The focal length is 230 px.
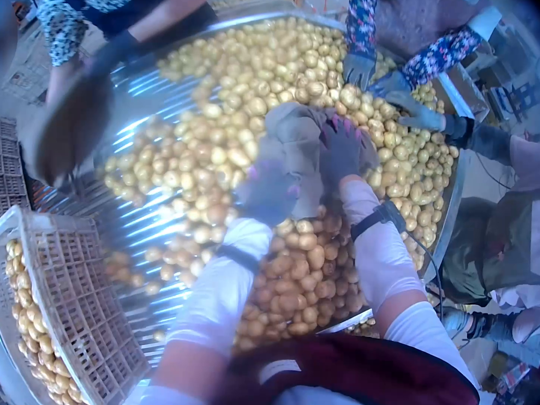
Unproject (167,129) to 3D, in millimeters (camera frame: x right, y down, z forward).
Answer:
(-264, -192, 534)

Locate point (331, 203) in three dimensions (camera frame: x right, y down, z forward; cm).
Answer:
(13.8, 0.2, 50.8)

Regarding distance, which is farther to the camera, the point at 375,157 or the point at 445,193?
the point at 445,193

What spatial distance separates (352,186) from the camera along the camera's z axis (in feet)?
1.339

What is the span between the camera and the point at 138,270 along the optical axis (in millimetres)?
508

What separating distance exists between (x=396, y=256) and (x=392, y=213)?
9.8 centimetres

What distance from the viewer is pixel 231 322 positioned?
0.930 feet

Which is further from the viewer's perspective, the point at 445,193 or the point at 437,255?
the point at 445,193

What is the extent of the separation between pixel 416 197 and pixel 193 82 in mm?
700

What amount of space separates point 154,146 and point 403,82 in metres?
0.715

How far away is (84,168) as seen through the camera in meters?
0.492

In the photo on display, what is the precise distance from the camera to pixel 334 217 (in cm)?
51.8

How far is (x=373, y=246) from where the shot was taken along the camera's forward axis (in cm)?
34.2

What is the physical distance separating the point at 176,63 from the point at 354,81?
526 millimetres

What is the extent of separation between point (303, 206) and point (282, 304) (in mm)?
216

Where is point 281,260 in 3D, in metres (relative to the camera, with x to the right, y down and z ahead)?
(0.026, 0.129, 0.498)

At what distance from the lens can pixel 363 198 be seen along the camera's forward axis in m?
0.397

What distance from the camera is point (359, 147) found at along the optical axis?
498 mm

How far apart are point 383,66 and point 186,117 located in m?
0.684

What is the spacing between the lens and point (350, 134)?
1.571ft
